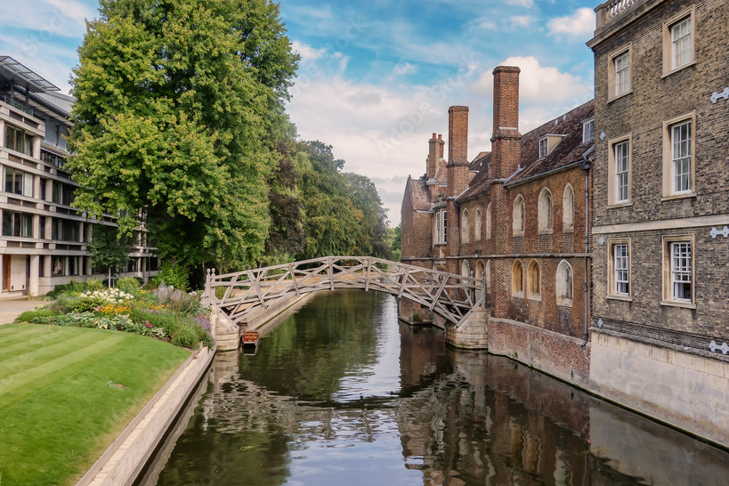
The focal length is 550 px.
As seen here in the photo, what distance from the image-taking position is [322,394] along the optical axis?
19.5 m

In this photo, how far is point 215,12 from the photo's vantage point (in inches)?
1080

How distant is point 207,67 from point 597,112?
17.4 meters

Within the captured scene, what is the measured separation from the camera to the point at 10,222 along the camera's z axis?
33855 mm

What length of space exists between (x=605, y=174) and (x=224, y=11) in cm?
1983

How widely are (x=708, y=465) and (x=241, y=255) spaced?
22.3m

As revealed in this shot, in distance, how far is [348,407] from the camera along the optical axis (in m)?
18.1

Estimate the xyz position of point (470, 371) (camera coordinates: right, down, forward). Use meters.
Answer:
(4.46, 5.41, 23.09)

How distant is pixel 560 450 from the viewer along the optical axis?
44.3ft

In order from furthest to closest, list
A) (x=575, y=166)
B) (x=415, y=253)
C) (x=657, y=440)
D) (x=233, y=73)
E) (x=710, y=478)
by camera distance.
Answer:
(x=415, y=253)
(x=233, y=73)
(x=575, y=166)
(x=657, y=440)
(x=710, y=478)

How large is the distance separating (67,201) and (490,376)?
3484cm

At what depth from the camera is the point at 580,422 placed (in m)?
15.7

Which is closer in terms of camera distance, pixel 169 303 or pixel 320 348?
pixel 169 303

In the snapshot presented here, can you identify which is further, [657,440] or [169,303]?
[169,303]

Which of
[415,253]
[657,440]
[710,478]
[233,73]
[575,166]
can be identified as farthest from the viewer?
[415,253]

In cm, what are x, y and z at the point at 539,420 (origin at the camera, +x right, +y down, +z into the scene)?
(512, 518, 1600)

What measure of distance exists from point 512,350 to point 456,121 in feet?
46.8

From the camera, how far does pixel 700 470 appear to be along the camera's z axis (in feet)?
38.8

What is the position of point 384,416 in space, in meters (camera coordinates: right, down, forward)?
(0.61, 5.40, 17.13)

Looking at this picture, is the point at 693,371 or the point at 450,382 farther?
the point at 450,382

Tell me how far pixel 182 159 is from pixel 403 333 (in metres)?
17.3

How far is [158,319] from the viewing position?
2106 cm

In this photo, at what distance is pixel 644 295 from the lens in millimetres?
16145
